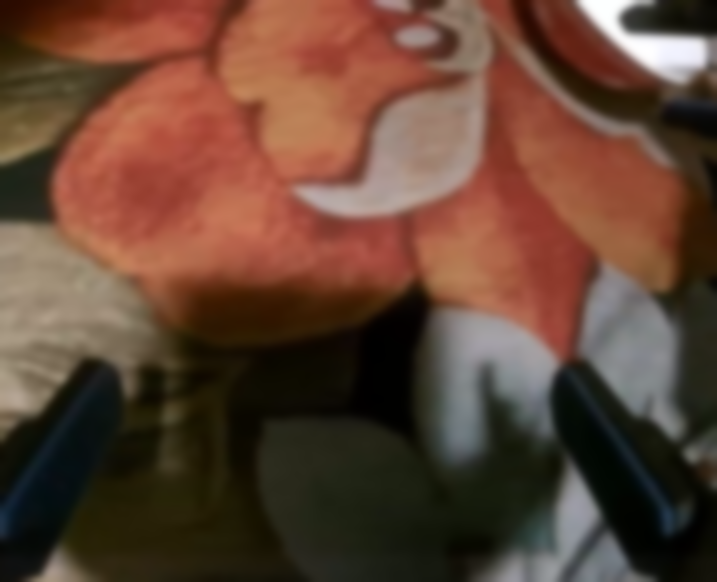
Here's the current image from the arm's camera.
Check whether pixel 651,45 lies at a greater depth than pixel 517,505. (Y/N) Y
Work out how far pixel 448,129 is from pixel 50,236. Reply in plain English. Somewhere around 14.8 cm.
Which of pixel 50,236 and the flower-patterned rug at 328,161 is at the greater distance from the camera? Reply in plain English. The flower-patterned rug at 328,161, by depth.
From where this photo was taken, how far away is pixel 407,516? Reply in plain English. Somewhere near 15.8 cm.
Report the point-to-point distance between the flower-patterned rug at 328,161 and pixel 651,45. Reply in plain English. Roughly 18.0 cm.
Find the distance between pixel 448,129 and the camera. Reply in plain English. The depth is 19.4 cm.
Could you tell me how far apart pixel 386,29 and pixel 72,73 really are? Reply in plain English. 12.6 cm
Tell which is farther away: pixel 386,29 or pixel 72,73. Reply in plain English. Pixel 386,29 is more distant.
